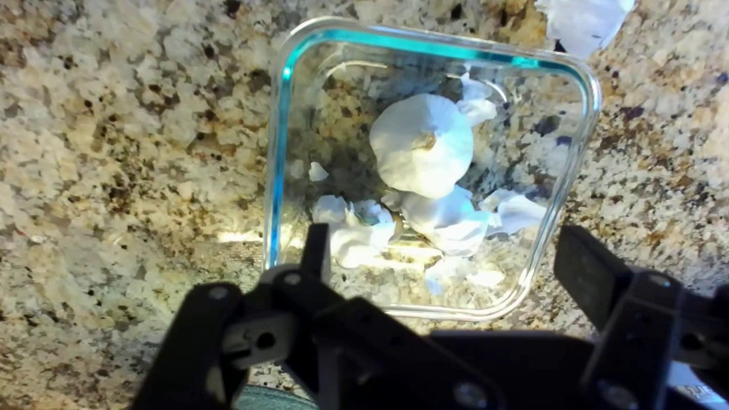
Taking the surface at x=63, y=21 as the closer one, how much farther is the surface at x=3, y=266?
0.063 meters
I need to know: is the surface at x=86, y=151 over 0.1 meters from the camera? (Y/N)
Y
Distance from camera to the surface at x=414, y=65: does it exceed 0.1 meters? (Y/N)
Y
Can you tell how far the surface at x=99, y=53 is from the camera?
0.236 meters
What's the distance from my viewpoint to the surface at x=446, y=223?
0.260 meters
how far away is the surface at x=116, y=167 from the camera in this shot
0.267 meters
